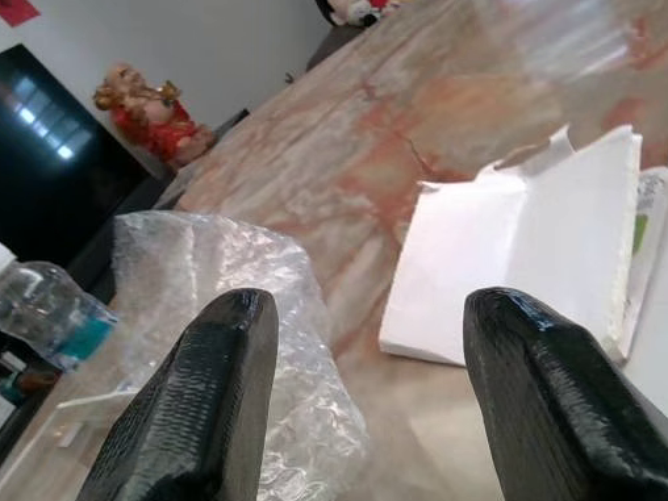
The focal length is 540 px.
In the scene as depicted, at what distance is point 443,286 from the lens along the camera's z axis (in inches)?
8.85

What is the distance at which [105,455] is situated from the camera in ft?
0.201

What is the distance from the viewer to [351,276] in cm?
31.1

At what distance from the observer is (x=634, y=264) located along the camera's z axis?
17.6cm

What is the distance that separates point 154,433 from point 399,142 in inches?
14.93

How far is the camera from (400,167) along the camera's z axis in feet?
1.259

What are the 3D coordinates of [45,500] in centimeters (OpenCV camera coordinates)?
(-18.5, 16.0, 33.7)

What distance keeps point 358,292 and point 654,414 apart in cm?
23.4

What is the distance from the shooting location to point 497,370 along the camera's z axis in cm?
8.5

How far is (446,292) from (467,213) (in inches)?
1.67

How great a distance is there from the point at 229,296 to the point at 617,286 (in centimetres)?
12.7

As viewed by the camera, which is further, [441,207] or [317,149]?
[317,149]

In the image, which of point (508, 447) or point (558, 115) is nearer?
point (508, 447)

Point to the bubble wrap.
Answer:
[303,406]

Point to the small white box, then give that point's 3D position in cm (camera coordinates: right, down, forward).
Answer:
[518, 249], at (7.3, 0.0, 21.3)

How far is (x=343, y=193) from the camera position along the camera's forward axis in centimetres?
41.3

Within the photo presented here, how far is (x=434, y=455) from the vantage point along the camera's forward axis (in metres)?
0.182

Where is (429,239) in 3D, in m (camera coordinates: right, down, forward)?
(0.044, -0.005, 0.249)

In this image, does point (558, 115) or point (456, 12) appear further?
point (456, 12)
